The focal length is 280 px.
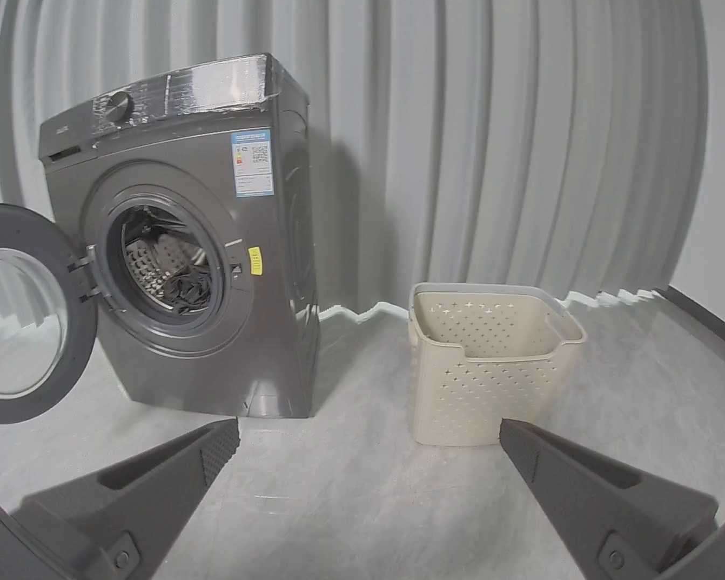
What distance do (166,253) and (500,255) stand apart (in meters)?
1.256

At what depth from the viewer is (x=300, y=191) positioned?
2.037 ft

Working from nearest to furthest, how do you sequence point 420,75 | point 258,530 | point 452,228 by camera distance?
point 258,530 → point 420,75 → point 452,228

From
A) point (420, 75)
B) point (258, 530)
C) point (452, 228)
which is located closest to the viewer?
point (258, 530)

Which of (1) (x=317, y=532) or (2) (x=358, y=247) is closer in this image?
(1) (x=317, y=532)

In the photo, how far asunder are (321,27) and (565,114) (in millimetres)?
933

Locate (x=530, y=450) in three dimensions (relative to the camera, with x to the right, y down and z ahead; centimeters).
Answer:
(5.9, 5.6, 8.1)

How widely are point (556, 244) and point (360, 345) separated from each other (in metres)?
0.972

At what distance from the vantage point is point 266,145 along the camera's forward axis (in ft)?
1.363

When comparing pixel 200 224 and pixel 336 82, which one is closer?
pixel 200 224

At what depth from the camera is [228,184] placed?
439 mm

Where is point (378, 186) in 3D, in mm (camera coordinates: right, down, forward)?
(59, -369, 961)

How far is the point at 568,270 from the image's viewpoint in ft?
3.759

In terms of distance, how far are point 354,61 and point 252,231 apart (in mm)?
700

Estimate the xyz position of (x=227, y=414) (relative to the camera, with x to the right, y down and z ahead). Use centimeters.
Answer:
(-38.6, 35.9, 71.9)

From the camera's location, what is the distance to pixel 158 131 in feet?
1.251

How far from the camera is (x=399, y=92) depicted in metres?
0.802

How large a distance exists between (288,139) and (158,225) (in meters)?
0.582

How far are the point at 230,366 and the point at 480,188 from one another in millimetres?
1015

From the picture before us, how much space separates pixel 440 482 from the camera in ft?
1.892

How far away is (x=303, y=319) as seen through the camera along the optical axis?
69.1cm

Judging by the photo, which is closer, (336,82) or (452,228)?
(336,82)

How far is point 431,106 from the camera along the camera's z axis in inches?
31.93
